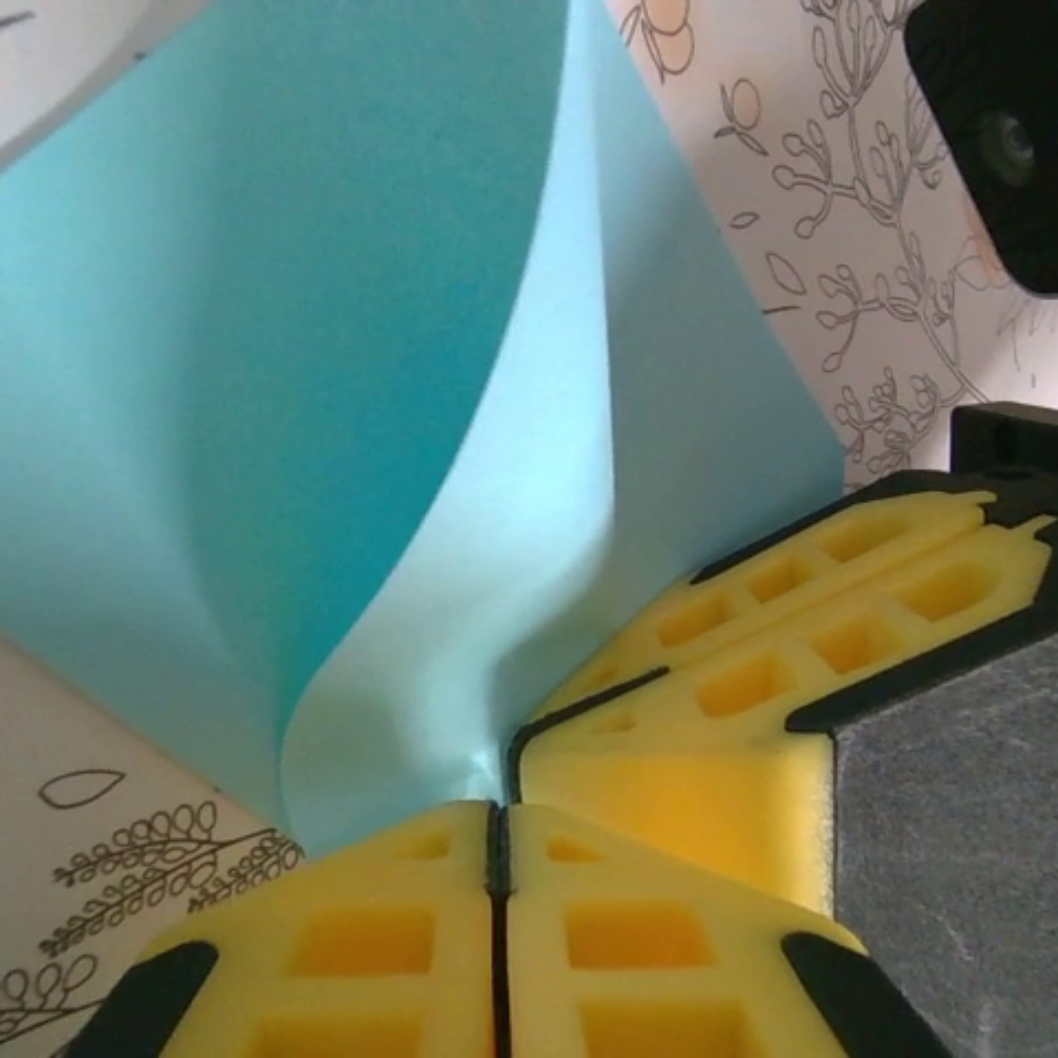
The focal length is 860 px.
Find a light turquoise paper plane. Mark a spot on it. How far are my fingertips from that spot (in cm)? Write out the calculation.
Where the fingertips would meet: pixel (498, 844), depth ≈ 9.4 cm
Light turquoise paper plane: pixel (153, 406), depth ≈ 7.7 cm
Ahead = object depth − fingertip depth = 7.7 − 9.4 = -1.7 cm
Right of the fingertips ≈ -3.1 cm
Down from the fingertips ≈ -4.5 cm
Total distance = √(ahead² + right² + down²) = √((-1.7)² + (-3.1)² + (-4.5)²) = 5.7 cm
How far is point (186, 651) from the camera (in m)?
0.083
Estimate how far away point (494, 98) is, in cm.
9.4
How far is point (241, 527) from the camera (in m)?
0.084
